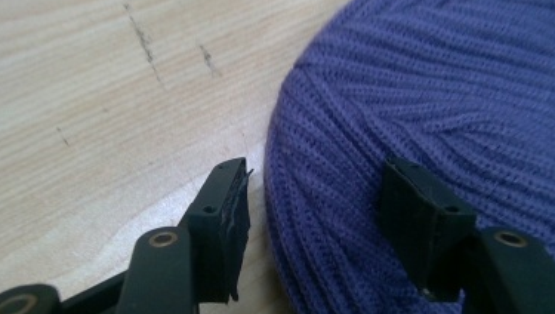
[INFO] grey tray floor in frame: No.
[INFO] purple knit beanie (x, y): x=447, y=113
